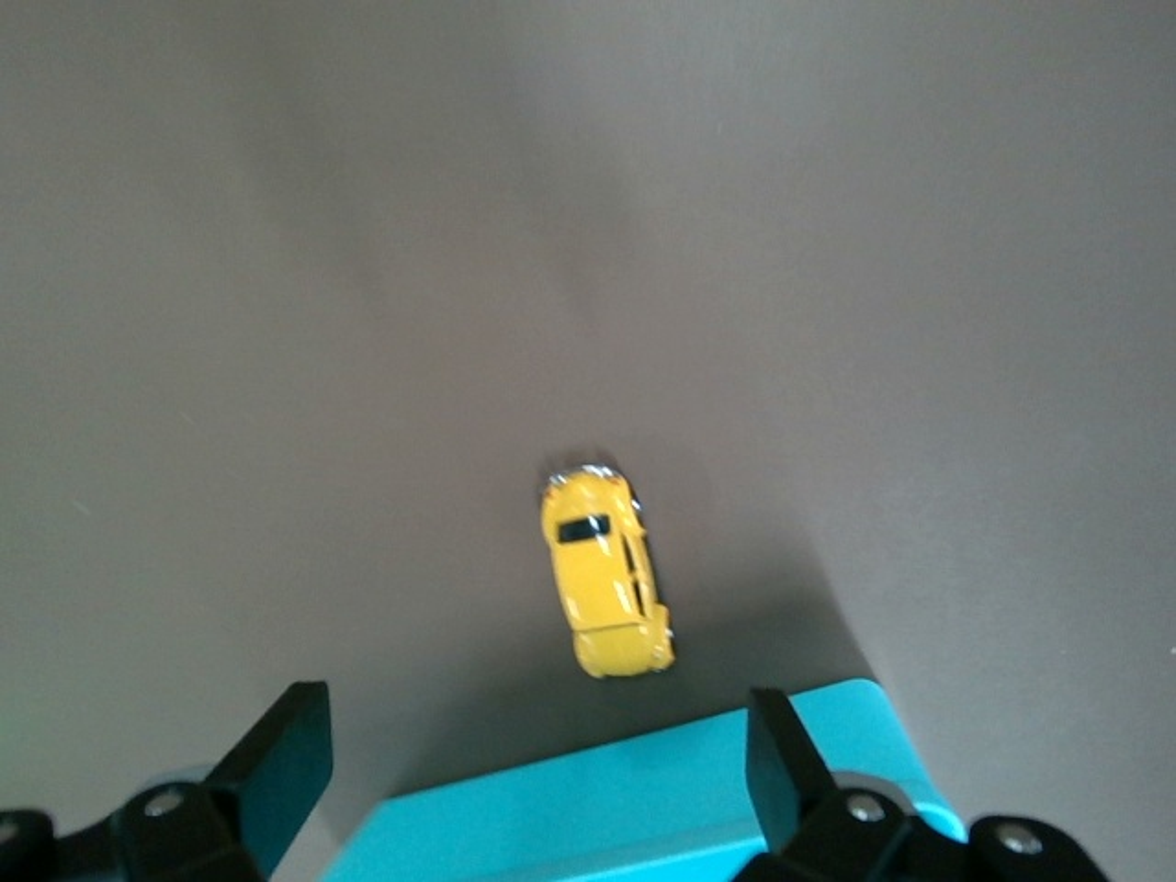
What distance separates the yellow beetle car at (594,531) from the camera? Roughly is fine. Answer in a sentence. From the lens, the yellow beetle car at (594,531) is about 32 cm away.
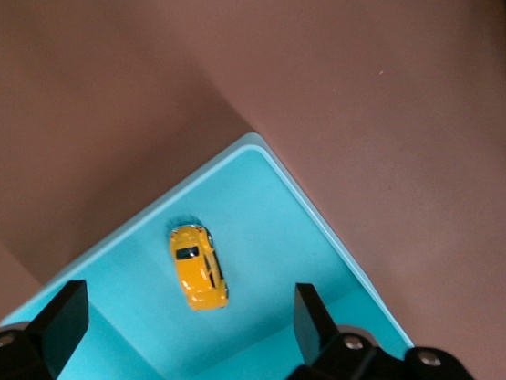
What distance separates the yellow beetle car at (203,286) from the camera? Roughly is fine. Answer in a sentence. From the lens, the yellow beetle car at (203,286) is about 38 cm away.
